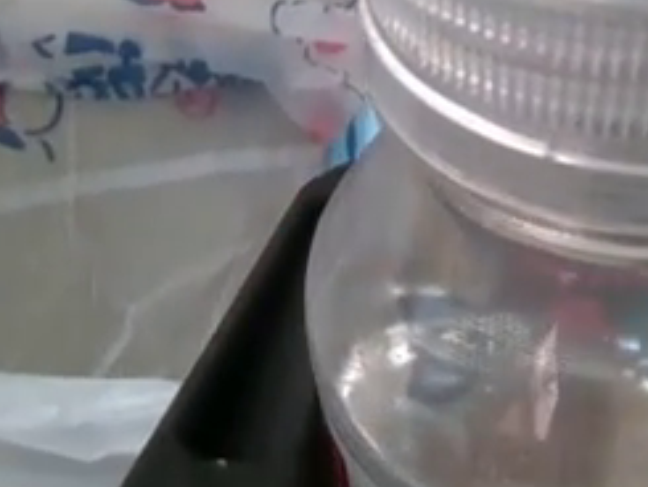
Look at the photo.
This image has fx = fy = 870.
camera-to-pixel <107, 416> minus camera-to-pixel <284, 445>? [millimetres]
About 135 mm.

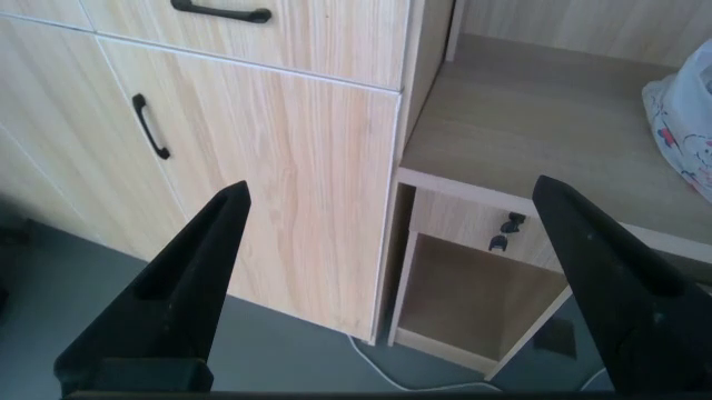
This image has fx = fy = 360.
camera-to-pixel <75, 307> minus camera-to-pixel <287, 130>? [millimetres]
About 660 mm.

